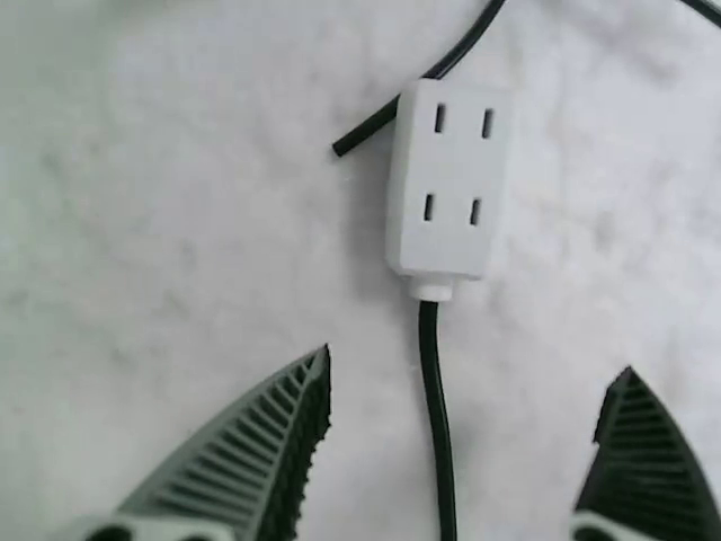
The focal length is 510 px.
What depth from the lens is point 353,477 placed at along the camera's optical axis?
6.10 inches

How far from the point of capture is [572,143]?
14.6cm

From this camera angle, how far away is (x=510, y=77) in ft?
0.481

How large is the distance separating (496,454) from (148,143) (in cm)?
14.0

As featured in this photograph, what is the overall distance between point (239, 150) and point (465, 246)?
0.073 meters

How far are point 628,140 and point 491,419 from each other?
0.294ft

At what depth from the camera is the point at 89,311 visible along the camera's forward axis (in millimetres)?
158

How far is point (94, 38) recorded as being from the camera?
0.506 feet

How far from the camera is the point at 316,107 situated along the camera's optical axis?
151 mm

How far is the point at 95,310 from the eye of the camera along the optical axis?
0.517 feet

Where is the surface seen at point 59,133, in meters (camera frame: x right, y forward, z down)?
(-0.092, 0.156, -0.043)

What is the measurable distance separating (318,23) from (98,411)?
136 millimetres

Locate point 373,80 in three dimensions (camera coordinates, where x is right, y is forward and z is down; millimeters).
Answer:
(4, 149, -56)

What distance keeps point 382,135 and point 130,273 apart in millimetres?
87

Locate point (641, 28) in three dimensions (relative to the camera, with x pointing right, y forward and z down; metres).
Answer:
(0.079, 0.144, -0.069)

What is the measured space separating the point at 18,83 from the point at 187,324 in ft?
0.297

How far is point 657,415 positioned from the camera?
98 millimetres

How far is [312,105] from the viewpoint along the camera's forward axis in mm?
151
